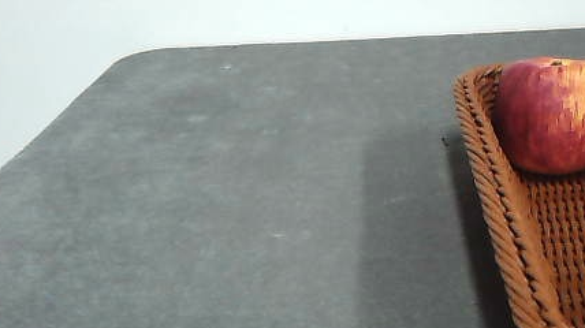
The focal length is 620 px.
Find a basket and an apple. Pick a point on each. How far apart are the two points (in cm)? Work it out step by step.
Basket: at (578, 238), depth ≈ 33.6 cm
Apple: at (555, 101), depth ≈ 35.3 cm
Difference across the image ≈ 7.8 cm
Depth difference = 35.3 − 33.6 = 1.7 cm
Straight-line distance = √(difference across the image² + depth difference²) = √(7.8² + 1.7²) = 8.0 cm
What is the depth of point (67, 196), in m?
0.44
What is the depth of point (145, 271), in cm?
35.6
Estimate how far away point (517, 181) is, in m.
0.38
